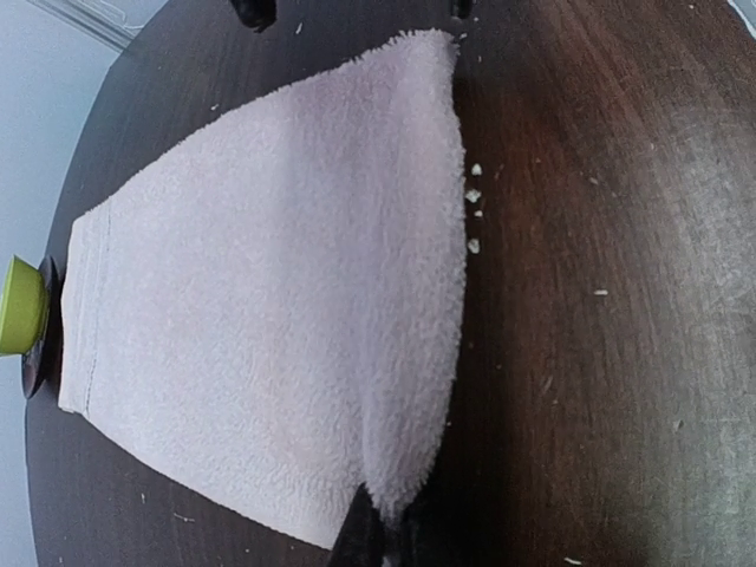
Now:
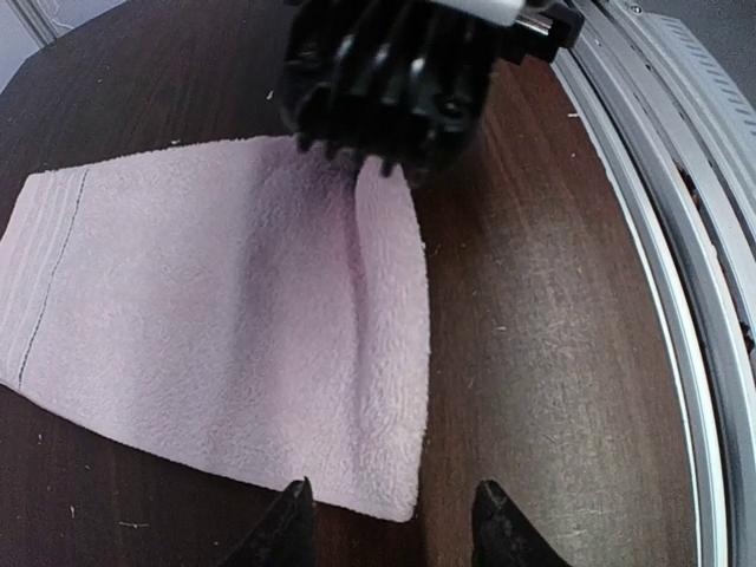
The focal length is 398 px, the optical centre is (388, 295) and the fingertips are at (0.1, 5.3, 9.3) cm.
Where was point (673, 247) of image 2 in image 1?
out of view
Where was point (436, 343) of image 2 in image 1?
[496, 319]
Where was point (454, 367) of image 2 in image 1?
[522, 361]
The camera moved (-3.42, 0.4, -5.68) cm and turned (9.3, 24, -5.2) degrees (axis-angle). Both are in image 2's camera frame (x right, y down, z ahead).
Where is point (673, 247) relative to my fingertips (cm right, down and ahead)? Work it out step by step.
Same point in image 1: out of view, so can't triangulate
Depth ≈ 15.9 cm
Right of the camera ≈ 13.9 cm
Down from the camera ≈ -2.3 cm
Offset = (right, down, depth) − fingertips = (13.9, -2.3, 15.9) − (0.1, 5.3, 9.3) = (13.8, -7.6, 6.6) cm
Would closing now pinch that exact spot? no
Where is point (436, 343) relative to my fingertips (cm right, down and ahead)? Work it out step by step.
Same point in image 1: (496, 319)
Lens distortion: small
With the camera's turn undone = (496, 319) rotated by (-9.3, -24, 5.2) degrees = (321, 387)
Parallax in x = 321 − 436 = -115 px
Pixels from centre = 321 − 388 = -67 px
Depth = (focal length × move right − pixels from centre × move ahead) / parallax = (398 × (-3.42) − (-67) × (-5.68)) / (-115) = (-1361.16 − 380.56) / (-115) = -1741.72 / (-115) = 15.1 cm
Right of the camera = (x − centre x) × depth / focal length = (436 − 388) × 15.1 / 398 = 1.8 cm
Down from the camera = (y − centre y) × depth / focal length = (343 − 295) × 15.1 / 398 = 1.8 cm
Offset = (right, down, depth) − fingertips = (1.8, 1.8, 15.1) − (0.1, 5.3, 9.3) = (1.7, -3.5, 5.8) cm
Would closing now pinch that exact spot? no
